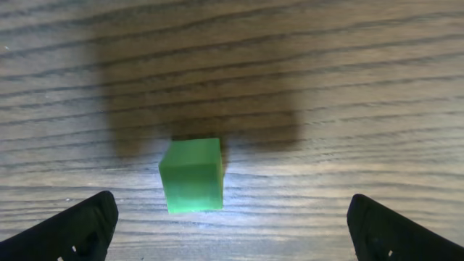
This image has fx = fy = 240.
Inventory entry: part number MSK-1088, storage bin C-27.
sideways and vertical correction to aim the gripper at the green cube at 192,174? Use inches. 0.7 to the left / 0.3 up
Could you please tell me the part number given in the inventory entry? The part number is MSK-1088.
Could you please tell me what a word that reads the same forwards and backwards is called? It is called a palindrome.
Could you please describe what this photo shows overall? A small green block sits on a brown surface with a wavy wood grain pattern. Dark gripper fingertips are visible at the lower left and lower right edges, and soft shadows fall across the surface.
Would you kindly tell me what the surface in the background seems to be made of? It seems to be made of wood, or something with a wood-grain finish.
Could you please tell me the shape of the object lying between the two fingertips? It is roughly cube-shaped, with a squarish face towards the camera.
